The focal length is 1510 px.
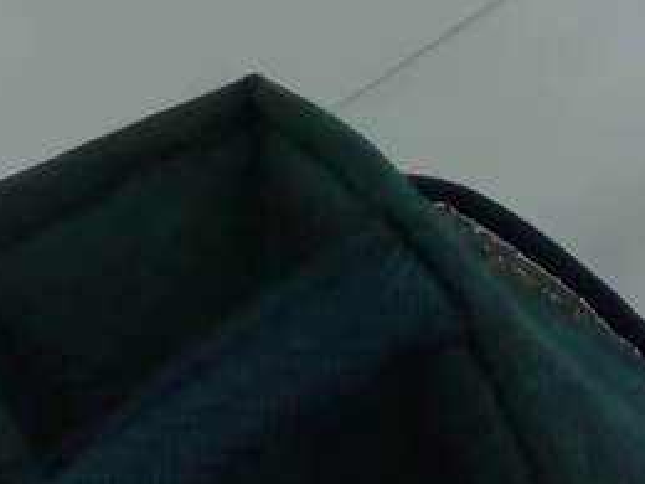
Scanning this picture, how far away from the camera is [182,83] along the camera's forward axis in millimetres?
607

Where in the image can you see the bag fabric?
(254, 465)

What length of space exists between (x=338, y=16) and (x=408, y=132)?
12.3 cm

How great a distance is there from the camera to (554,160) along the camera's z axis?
0.85 m

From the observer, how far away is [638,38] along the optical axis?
0.78 metres

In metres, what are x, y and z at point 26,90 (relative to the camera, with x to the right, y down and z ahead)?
(-0.111, -0.057, 0.561)

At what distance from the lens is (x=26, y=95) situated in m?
0.56

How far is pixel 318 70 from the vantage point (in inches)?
25.66

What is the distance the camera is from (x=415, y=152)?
2.487ft

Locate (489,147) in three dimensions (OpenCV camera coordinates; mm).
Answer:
(88, -50, 795)

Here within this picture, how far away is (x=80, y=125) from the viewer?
1.954 feet

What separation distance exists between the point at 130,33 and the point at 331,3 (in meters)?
0.09

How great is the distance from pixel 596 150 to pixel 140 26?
379mm

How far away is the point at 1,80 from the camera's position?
54.9cm
